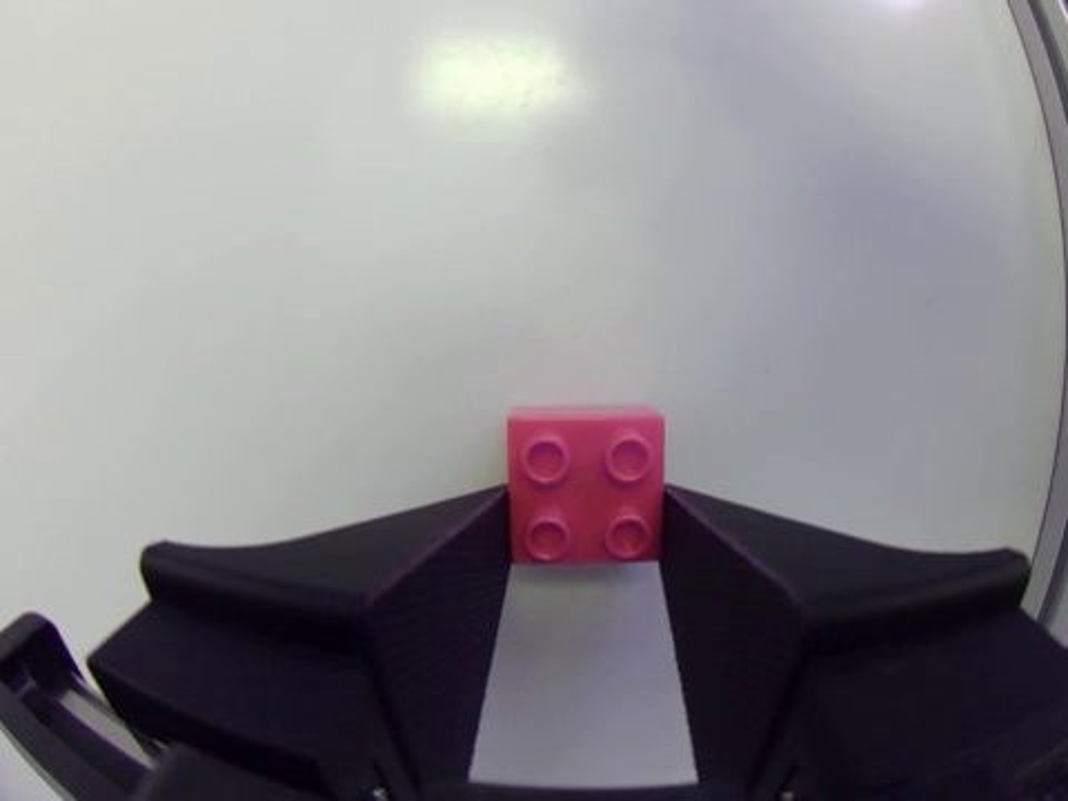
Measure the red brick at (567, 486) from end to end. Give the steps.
Real size ≈ 3.1 cm
Opposite edges: (508, 486), (661, 486)
Apparent size = 661 - 508 = 153 px
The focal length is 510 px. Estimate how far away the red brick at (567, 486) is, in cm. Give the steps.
Depth = focal length · real size / apparent size = 510 · 3.1 / 153 = 10.3 cm
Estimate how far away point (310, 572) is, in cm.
4.4
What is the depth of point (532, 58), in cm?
11.5
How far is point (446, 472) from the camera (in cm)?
11.3
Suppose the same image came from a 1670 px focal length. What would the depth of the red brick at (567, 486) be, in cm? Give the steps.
Depth = focal length · real size / apparent size = 1670 · 3.1 / 153 = 33.8 cm
